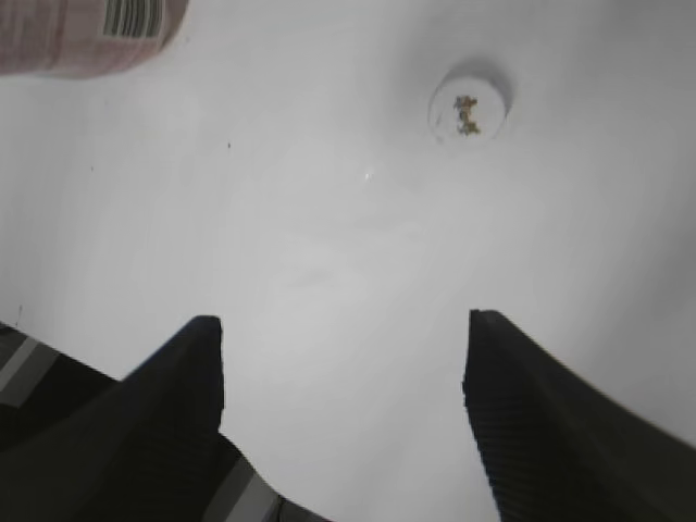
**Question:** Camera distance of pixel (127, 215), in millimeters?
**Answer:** Pixel (127, 215) sits about 278 mm away.

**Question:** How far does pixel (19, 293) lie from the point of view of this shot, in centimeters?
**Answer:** It's about 31.7 cm away.

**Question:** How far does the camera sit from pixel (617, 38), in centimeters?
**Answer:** It's about 19.4 cm away.

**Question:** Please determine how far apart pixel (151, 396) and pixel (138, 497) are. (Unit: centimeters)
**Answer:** It's about 1.5 cm.

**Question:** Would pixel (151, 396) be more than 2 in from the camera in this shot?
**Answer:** Yep.

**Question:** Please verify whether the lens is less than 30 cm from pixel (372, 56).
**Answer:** Yep.

